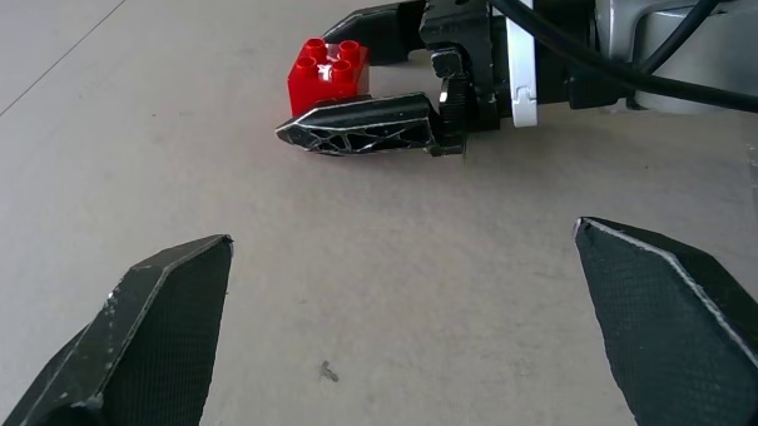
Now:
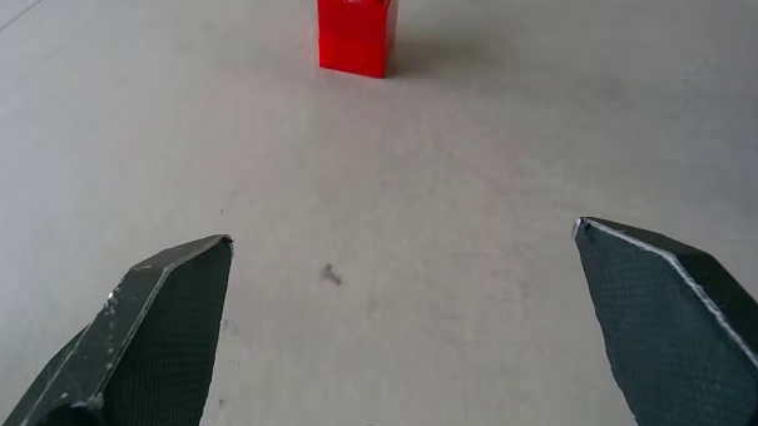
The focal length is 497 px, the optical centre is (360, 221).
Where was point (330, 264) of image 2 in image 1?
[326, 361]
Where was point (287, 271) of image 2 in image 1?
[285, 371]
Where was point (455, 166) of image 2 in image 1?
[439, 243]
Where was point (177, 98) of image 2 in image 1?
[163, 194]
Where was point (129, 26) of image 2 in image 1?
[111, 121]
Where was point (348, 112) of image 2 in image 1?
[332, 195]
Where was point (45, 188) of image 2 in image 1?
[40, 302]
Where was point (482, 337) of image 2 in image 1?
[480, 424]
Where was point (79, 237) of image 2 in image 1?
hidden
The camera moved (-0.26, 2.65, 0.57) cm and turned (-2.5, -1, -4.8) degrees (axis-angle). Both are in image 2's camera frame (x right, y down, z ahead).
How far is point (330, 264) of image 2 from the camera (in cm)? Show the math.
In image 1: (326, 361)
Lens distortion: small
Corrected for the turn = (326, 361) rotated by (2.5, 1, 4.8) degrees = (324, 335)
Shift in y = 335 − 264 = 71 px
Pixels from centre = 335 − 221 = 114 px
Depth = (focal length × move down − pixels from centre × move ahead) ÷ shift = (497 × 2.65 − 114 × 0.57) ÷ 71 = (1317.05 − 64.98) ÷ 71 = 1252.07 ÷ 71 = 17.6 cm
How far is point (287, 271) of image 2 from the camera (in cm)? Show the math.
In image 1: (285, 371)
Lens distortion: small
Corrected for the turn = (285, 371) rotated by (2.5, 1, 4.8) degrees = (283, 341)
Shift in y = 341 − 271 = 70 px
Pixels from centre = 341 − 221 = 120 px
Depth = (focal length × move down − pixels from centre × move ahead) ÷ shift = (497 × 2.65 − 120 × 0.57) ÷ 70 = (1317.05 − 68.4) ÷ 70 = 1248.65 ÷ 70 = 17.8 cm
